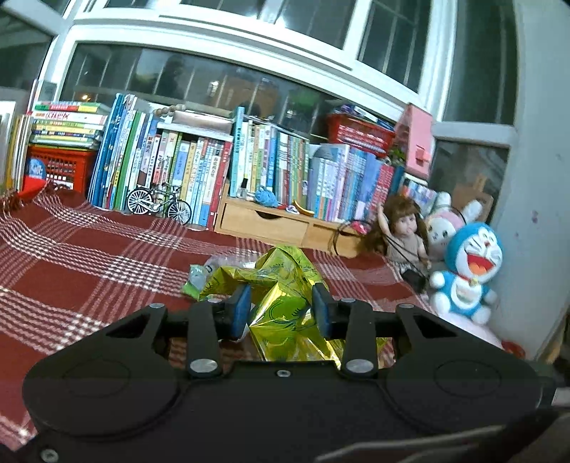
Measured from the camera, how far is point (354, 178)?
768 millimetres

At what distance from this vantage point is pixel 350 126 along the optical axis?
0.75m

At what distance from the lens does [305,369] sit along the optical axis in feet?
0.20

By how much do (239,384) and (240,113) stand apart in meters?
0.69

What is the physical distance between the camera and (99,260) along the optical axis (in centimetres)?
33.5

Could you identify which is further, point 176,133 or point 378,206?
point 378,206

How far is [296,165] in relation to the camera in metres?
0.75

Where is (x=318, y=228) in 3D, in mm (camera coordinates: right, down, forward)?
(98, 9, 746)

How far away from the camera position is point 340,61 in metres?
0.76

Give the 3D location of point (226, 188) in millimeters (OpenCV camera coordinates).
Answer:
(-148, -94, 675)

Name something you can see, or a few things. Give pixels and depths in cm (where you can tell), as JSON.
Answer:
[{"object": "red plaid cloth", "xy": [89, 263], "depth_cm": 31.7}, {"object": "large crumpled yellow-gold foil bag", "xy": [285, 285]}, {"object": "green wrapper", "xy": [194, 281], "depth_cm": 31.3}, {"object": "toy bicycle", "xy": [159, 206], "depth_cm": 62.5}]

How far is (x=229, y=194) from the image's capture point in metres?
0.69

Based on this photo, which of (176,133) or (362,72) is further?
(362,72)

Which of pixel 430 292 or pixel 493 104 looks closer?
pixel 430 292

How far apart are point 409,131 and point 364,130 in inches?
6.79

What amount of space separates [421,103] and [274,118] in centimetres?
59.0

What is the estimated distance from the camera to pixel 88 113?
0.49 meters

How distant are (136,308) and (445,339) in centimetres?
32.1
